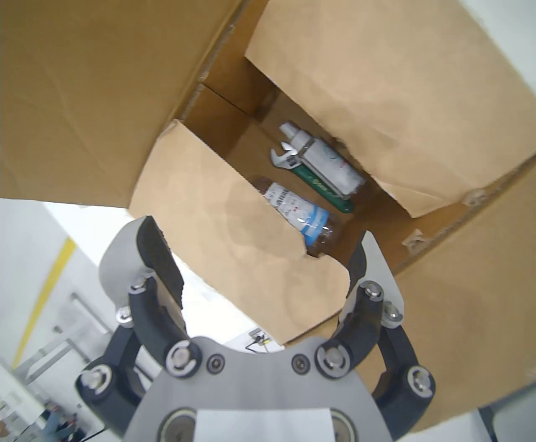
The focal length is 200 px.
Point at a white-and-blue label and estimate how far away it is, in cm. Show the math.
Pixel: (310, 218)
Edges: (279, 184), (321, 233)
Apparent span = sqrt((321 - 279)^2 + (233 - 184)^2) = 65 px
Actual span ≈ 8.6 cm
Distance = focal length * actual span / apparent span = 200 * 8.6 / 65 = 26.5 cm
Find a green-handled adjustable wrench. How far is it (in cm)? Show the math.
Pixel: (289, 161)
Edges: (282, 155), (344, 213)
Apparent span = sqrt((344 - 282)^2 + (213 - 155)^2) = 85 px
Actual span ≈ 12.8 cm
Distance = focal length * actual span / apparent span = 200 * 12.8 / 85 = 30.1 cm
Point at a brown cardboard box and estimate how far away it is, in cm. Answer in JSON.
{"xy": [94, 80], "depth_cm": 12.3}
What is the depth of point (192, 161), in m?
0.178
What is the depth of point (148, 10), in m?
0.114
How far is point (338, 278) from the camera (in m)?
0.183
